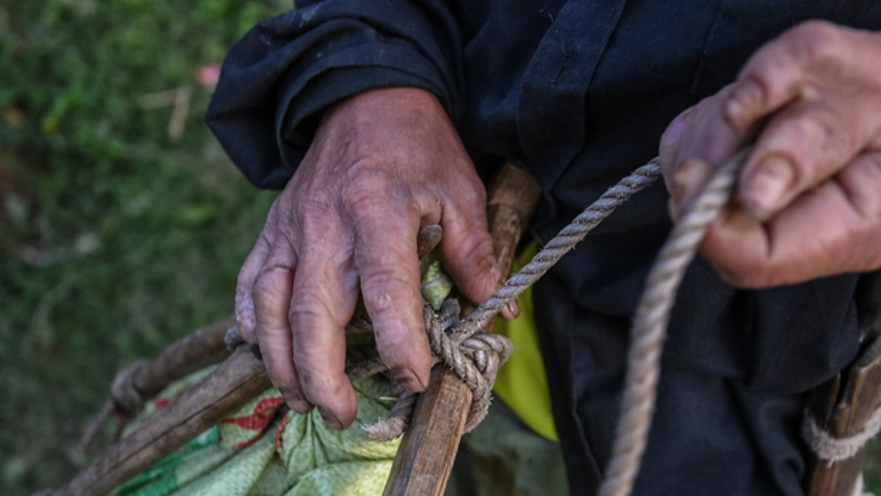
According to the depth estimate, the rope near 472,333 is 0.590 m from the camera.
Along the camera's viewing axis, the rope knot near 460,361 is 0.575 m out.
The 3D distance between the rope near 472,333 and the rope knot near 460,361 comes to 0.021 m.
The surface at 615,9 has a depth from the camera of 0.592 m.
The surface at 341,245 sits 0.602 m from the camera.
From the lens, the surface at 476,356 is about 0.585 m away.
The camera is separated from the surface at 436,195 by 0.621 m.
